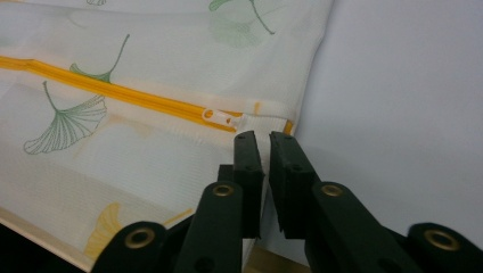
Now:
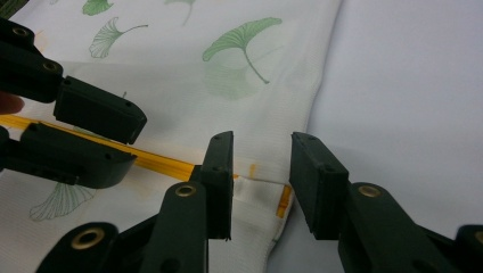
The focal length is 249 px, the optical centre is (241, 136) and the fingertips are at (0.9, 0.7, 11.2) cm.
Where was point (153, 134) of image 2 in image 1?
[155, 77]
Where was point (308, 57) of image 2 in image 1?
[313, 12]
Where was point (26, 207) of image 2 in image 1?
[20, 141]
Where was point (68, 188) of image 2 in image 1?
[66, 124]
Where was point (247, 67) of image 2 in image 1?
[254, 18]
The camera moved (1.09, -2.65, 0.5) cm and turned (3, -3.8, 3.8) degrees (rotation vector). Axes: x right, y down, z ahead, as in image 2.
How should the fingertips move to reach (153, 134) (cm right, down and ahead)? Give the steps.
Match in image 1: (155, 77)
Lens distortion: small
Corrected for the turn = (155, 77) rotated by (-3, 3.8, -3.8) degrees = (171, 97)
Disparity in y = 97 - 134 = -37 px
Pixels from centre = 97 - 136 = -39 px
Depth = (focal length * move down - pixels from centre * move ahead) / disparity = (249 * (-2.65) - (-39) * 0.5) / (-37) = (-659.85 - (-19.5)) / (-37) = -640.35 / (-37) = 17.3 cm
Right of the camera = (x - centre x) * depth / focal length = (153 - 241) * 17.3 / 249 = -6.1 cm
Down from the camera = (y - centre y) * depth / focal length = (134 - 136) * 17.3 / 249 = -0.1 cm
From the fingertips = (right, down, depth) - fingertips = (-6.1, -0.1, 17.3) - (0.9, 0.7, 11.2) = (-7.0, -0.8, 6.1) cm
Would closing now pinch that exact spot? no
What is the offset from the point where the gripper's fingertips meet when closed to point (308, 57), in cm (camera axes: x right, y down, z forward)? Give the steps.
Match in image 1: (313, 12)
Lens distortion: small
Corrected for the turn = (313, 12) rotated by (-3, 3.8, -3.8) degrees = (321, 21)
Disparity in y = 21 - 57 = -36 px
Pixels from centre = 21 - 136 = -115 px
Depth = (focal length * move down - pixels from centre * move ahead) / disparity = (249 * (-2.65) - (-115) * 0.5) / (-36) = (-659.85 - (-57.5)) / (-36) = -602.35 / (-36) = 16.7 cm
Right of the camera = (x - centre x) * depth / focal length = (308 - 241) * 16.7 / 249 = 4.5 cm
Down from the camera = (y - centre y) * depth / focal length = (57 - 136) * 16.7 / 249 = -5.3 cm
From the fingertips = (right, down, depth) - fingertips = (4.5, -5.3, 16.7) - (0.9, 0.7, 11.2) = (3.6, -6.0, 5.5) cm
Would closing now pinch that exact spot? no
